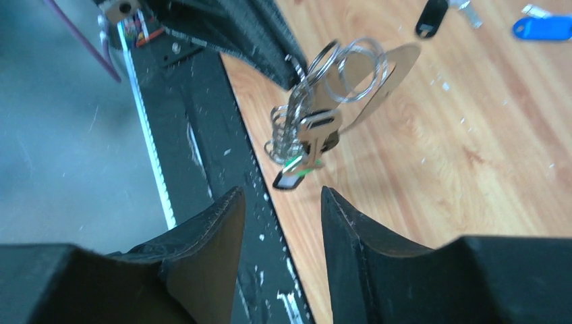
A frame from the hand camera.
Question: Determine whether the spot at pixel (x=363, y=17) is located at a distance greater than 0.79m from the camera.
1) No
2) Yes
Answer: 1

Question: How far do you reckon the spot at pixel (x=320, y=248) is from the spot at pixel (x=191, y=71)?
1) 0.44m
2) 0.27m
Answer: 2

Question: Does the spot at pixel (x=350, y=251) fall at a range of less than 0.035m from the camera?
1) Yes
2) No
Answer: 2

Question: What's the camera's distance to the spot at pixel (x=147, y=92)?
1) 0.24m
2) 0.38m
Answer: 2

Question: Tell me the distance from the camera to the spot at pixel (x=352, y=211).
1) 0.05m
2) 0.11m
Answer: 2

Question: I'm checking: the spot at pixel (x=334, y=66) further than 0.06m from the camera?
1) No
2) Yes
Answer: 2

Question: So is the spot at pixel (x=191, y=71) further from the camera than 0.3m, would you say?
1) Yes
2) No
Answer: 1

